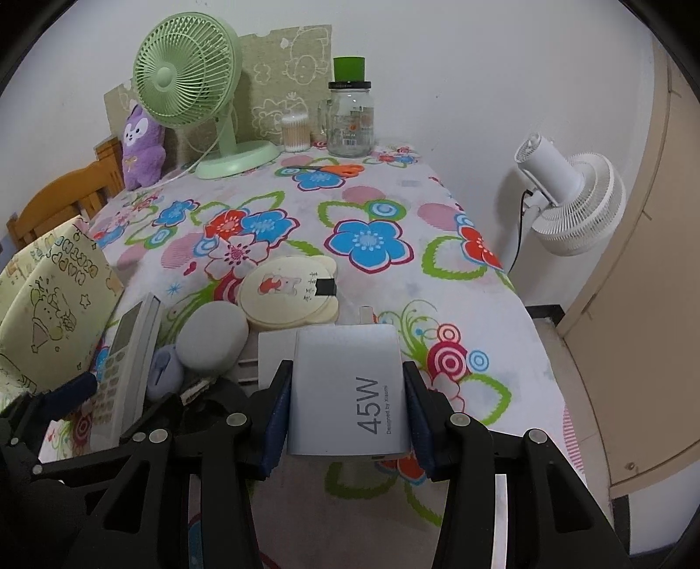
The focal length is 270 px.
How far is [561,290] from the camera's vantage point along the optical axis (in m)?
0.925

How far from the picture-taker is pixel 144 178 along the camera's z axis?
1.376ft

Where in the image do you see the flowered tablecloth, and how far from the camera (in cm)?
[368, 239], 24.8 cm

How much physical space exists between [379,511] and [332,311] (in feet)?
0.409

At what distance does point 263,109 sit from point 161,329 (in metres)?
0.513

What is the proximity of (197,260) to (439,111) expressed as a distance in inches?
22.29

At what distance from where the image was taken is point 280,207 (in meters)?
0.296

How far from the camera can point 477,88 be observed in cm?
41.1

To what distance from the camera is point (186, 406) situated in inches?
5.08

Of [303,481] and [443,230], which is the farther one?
[443,230]

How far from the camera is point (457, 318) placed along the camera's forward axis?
7.19 inches

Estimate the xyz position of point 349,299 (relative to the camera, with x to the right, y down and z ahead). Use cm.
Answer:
(0.1, 0.0, 19.7)

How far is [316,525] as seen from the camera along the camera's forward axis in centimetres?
9.6

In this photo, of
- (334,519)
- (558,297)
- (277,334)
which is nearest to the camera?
(334,519)

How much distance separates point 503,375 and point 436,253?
126mm

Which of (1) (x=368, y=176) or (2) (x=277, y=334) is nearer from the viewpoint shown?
(2) (x=277, y=334)

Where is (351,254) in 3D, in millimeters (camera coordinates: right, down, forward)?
(3, -40, 233)

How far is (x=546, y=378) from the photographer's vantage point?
14.4cm
